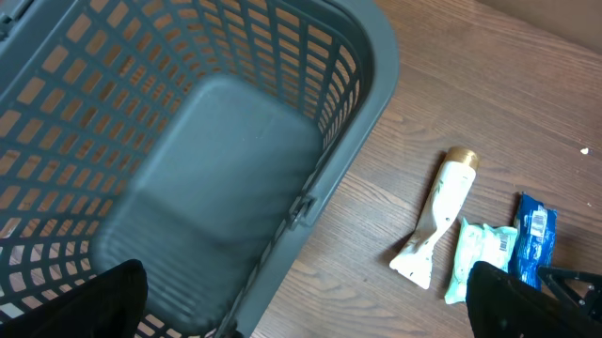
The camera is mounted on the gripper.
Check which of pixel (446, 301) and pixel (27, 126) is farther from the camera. pixel (446, 301)
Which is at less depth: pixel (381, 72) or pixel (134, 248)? pixel (381, 72)
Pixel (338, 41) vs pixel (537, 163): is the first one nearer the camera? yes
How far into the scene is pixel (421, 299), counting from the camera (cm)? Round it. 46 cm
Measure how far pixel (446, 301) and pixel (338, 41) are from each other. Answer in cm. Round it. 40 cm
